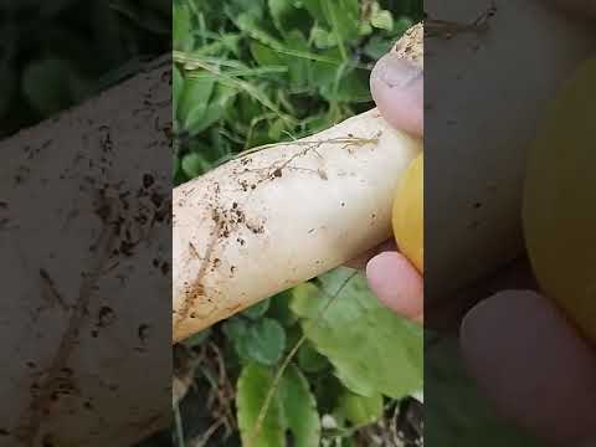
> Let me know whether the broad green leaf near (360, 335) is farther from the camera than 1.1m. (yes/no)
no
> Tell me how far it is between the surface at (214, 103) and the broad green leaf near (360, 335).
Between the surface at (214, 103) and the broad green leaf near (360, 335), the distance is 0.120m.
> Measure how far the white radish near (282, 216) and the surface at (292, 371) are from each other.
The real-world distance between the white radish near (282, 216) and the surface at (292, 371) is approximately 0.069m.
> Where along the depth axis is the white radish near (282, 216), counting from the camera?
The white radish near (282, 216) has a depth from the camera of 0.529m.
